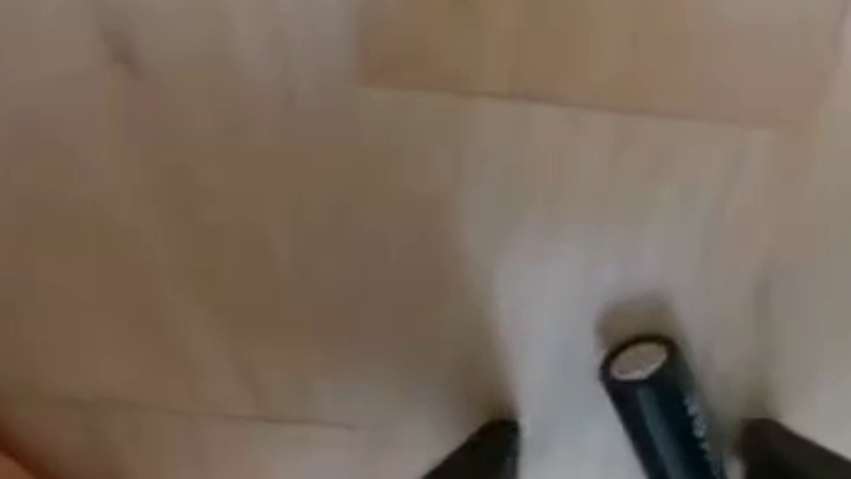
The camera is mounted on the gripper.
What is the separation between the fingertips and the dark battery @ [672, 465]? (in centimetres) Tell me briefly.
Measured from the fingertips, the dark battery @ [672, 465] is 2.4 centimetres away.
